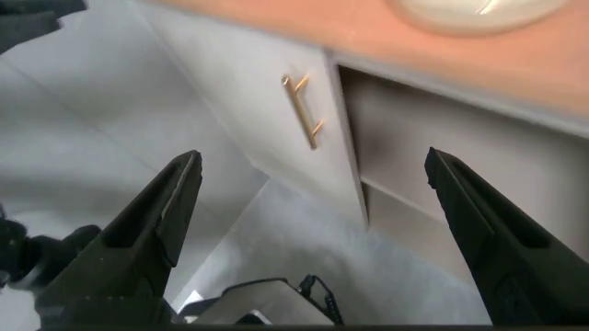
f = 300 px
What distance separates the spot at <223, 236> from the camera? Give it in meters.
approx. 1.058 m
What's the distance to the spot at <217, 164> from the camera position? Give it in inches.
approx. 35.1 in
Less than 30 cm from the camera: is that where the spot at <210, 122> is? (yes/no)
no
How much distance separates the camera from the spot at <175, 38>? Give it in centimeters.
approx. 53.9 cm
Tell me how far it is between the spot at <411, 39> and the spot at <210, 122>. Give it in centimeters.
approx. 65.7 cm
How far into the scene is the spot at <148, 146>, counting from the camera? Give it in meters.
approx. 0.712 m
